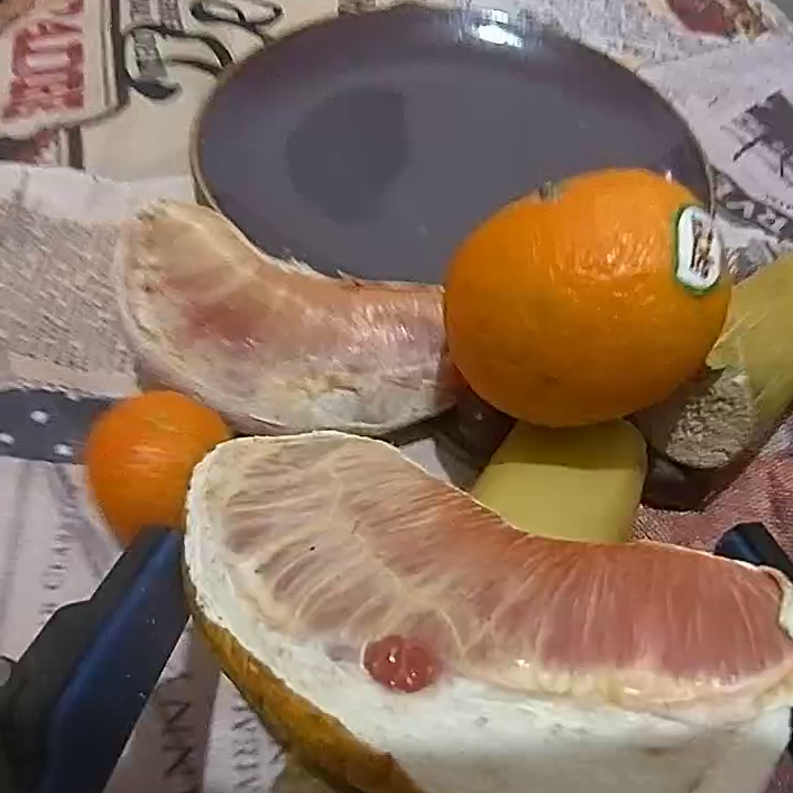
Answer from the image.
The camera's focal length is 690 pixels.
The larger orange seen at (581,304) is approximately six centimetres in width.
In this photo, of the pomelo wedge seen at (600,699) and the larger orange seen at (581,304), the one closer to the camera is the pomelo wedge.
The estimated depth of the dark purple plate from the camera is twenty-six centimetres.
